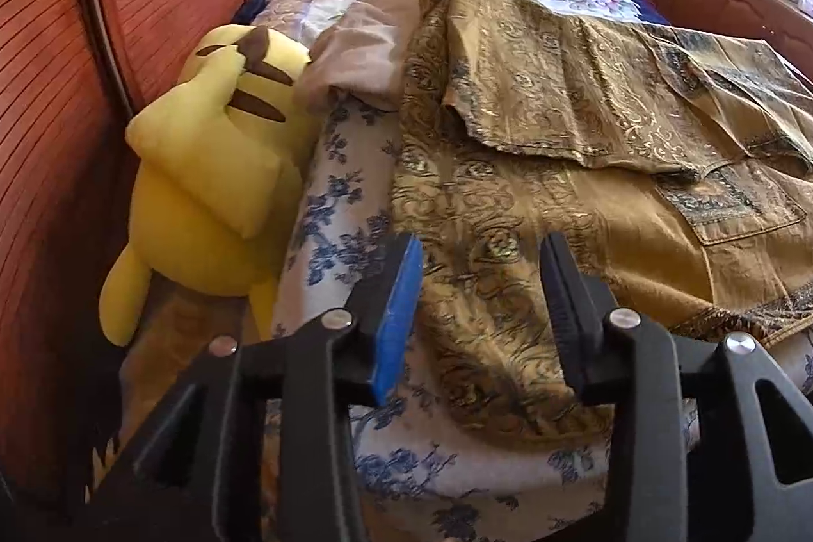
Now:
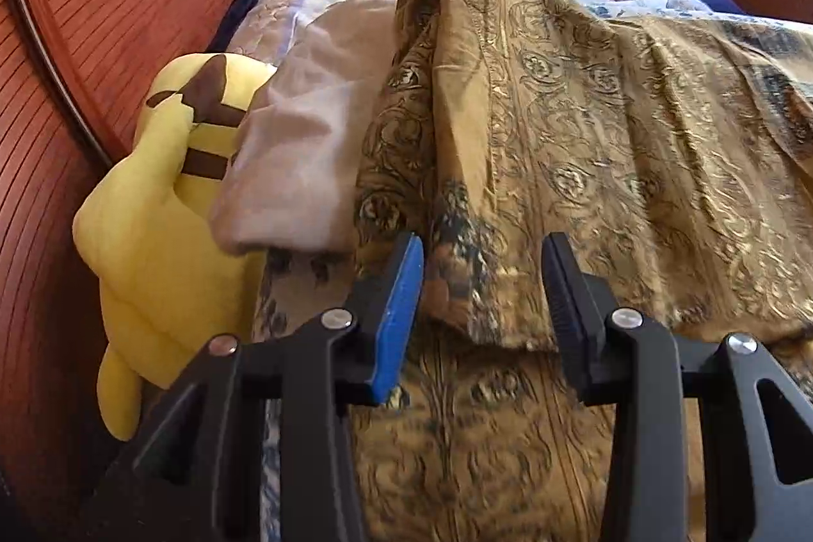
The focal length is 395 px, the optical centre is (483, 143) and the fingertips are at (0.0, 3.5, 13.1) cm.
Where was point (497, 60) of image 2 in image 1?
[484, 19]
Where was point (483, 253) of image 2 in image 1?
[474, 96]
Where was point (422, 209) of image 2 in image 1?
[440, 78]
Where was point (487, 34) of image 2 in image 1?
[479, 6]
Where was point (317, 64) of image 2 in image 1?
[370, 17]
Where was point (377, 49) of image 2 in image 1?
[408, 13]
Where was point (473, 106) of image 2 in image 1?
[471, 33]
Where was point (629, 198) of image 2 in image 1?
[560, 96]
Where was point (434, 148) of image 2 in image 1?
[447, 51]
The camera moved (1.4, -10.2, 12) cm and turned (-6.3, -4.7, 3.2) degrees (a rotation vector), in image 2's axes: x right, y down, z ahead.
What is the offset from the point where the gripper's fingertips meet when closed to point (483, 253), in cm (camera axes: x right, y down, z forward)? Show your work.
Match in image 1: (474, 96)
Lens distortion: small
Without the rotation = (474, 96) rotated by (6.3, 4.7, -3.2) degrees = (503, 51)
Shift in y = 51 - 253 = -202 px
Pixels from centre = 51 - 143 = -92 px
Depth = (focal length * move down - pixels from centre * move ahead) / shift = (395 * (-10.2) - (-92) * 12) / (-202) = (-4029 - (-1104)) / (-202) = -2925 / (-202) = 14.5 cm
Right of the camera: about 0.0 cm
Down from the camera: about 4.2 cm
From the fingertips = (right, down, depth) - fingertips = (0.0, 4.2, 14.5) - (0.0, 3.5, 13.1) = (0.0, 0.7, 1.4) cm
Between the fingers? maybe
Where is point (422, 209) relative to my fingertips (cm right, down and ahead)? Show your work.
Match in image 1: (440, 78)
Lens distortion: small
Without the rotation = (440, 78) rotated by (6.3, 4.7, -3.2) degrees = (467, 35)
Shift in y = 35 - 209 = -174 px
Pixels from centre = 35 - 143 = -108 px
Depth = (focal length * move down - pixels from centre * move ahead) / shift = (395 * (-10.2) - (-108) * 12) / (-174) = (-4029 - (-1296)) / (-174) = -2733 / (-174) = 15.7 cm
Right of the camera = (x - centre x) * depth / focal length = (422 - 483) * 15.7 / 395 = -2.4 cm
Down from the camera = (y - centre y) * depth / focal length = (209 - 143) * 15.7 / 395 = 2.6 cm
From the fingertips = (right, down, depth) - fingertips = (-2.4, 2.6, 15.7) - (0.0, 3.5, 13.1) = (-2.4, -0.9, 2.6) cm
Between the fingers? no
